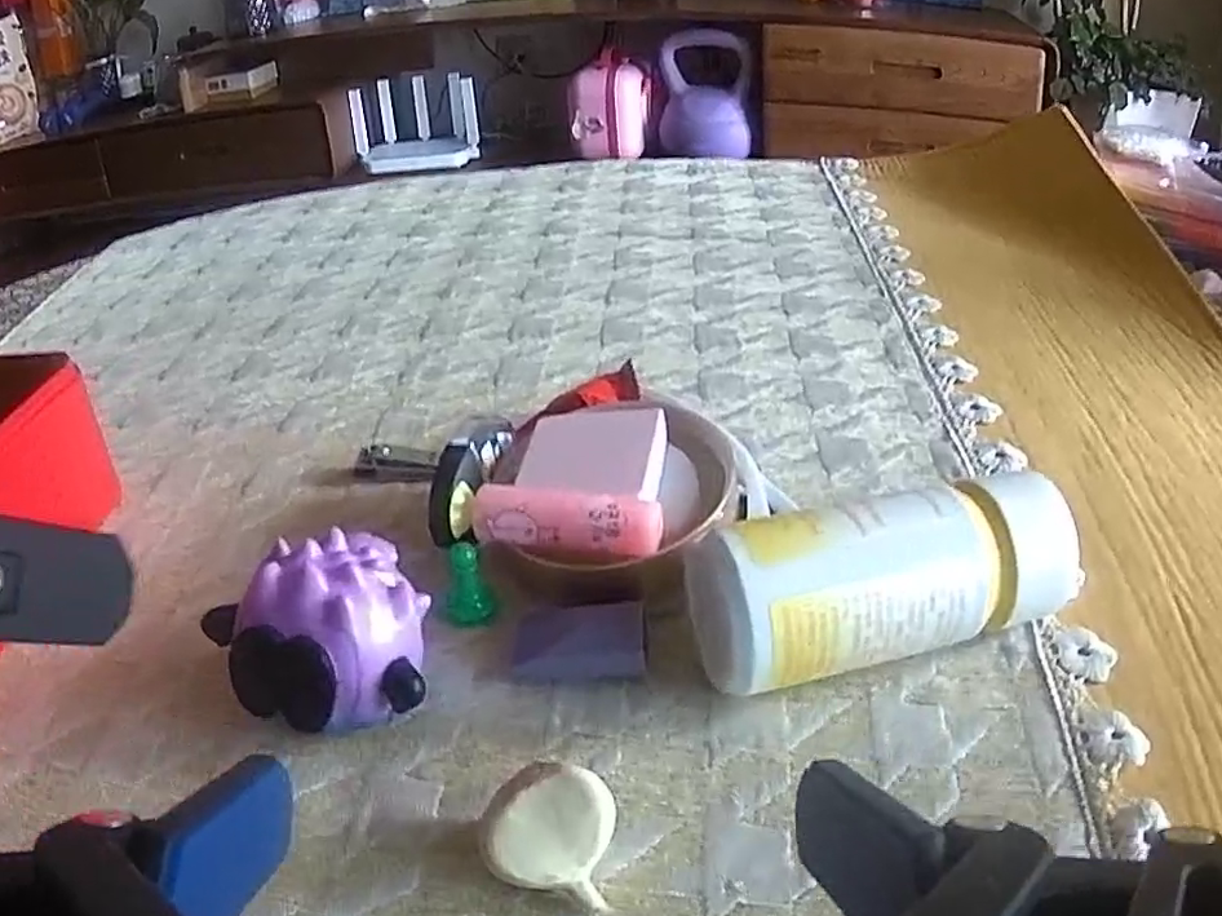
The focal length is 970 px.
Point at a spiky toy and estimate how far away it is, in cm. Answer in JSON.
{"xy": [331, 629], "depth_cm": 23.1}
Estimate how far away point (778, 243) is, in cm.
50.9
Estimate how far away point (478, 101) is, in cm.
185.8
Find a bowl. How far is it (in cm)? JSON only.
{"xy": [699, 494], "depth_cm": 28.1}
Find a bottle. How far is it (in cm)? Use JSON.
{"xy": [880, 591], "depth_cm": 22.9}
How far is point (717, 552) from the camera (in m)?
0.235
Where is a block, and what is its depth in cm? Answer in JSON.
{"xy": [598, 455], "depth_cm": 28.6}
